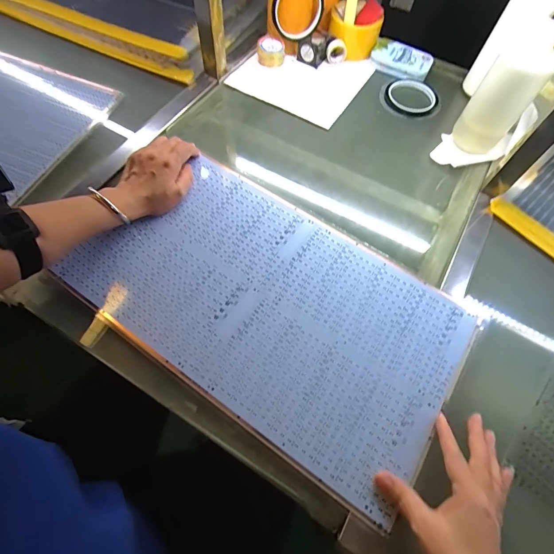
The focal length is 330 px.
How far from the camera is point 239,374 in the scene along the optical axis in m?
0.365

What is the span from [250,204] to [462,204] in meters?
0.318

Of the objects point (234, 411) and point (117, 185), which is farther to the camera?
point (117, 185)

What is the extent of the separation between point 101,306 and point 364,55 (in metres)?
0.626

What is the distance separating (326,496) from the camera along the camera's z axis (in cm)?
32.0

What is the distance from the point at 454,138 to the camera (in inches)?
21.17

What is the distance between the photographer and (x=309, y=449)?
335 millimetres

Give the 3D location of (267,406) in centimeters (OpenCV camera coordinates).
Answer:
(-1.0, 13.8, 35.1)

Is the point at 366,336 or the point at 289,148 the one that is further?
the point at 289,148

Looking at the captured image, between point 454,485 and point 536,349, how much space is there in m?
0.211

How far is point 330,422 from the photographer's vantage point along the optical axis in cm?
34.7

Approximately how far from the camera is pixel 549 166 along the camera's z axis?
53.8cm

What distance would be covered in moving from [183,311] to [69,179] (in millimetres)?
292

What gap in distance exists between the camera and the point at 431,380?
37.3 cm

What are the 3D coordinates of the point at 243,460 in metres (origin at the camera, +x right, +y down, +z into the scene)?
(-0.035, 0.189, 0.340)

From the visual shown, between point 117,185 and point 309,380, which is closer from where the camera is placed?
point 309,380

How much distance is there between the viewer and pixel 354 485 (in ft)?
1.057

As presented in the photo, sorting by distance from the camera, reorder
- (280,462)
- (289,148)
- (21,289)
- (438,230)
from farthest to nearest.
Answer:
(289,148) > (438,230) > (21,289) > (280,462)

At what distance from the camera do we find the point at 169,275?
41.8cm

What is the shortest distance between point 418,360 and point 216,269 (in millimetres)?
266

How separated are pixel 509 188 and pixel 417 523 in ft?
1.525

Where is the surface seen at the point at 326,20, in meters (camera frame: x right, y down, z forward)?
(0.090, -0.468, 0.601)

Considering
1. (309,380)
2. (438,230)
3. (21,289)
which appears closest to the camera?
(309,380)
